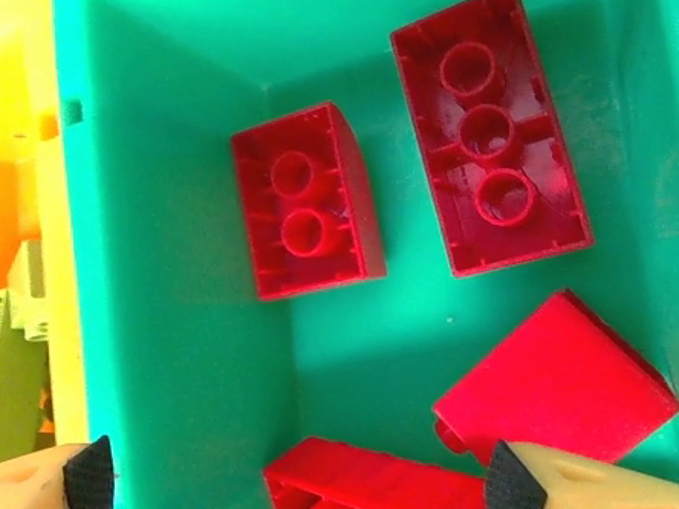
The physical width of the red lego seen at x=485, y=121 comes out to 1.2 in.
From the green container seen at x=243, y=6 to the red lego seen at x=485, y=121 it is 2.5 in.
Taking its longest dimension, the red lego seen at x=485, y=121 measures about 2.5 in.
